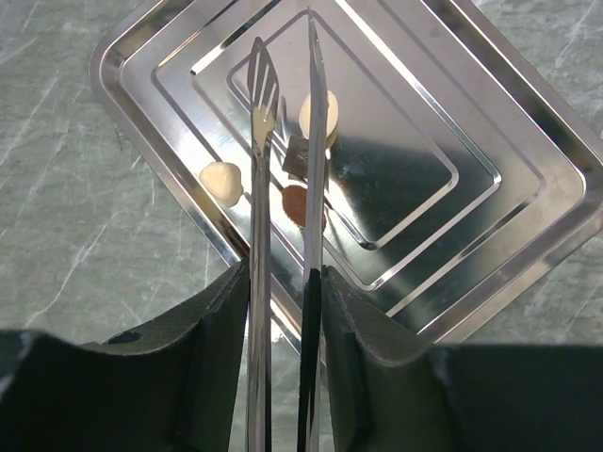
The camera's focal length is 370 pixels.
Input: Sideways move to line up with the ridged steel tray seen at <465, 171>, please.
Output: 5.0 inches right
Input: The ridged steel tray seen at <465, 171>: still ahead of the fingertips after they advance 7 inches in the direction they face? (yes/no)
Output: no
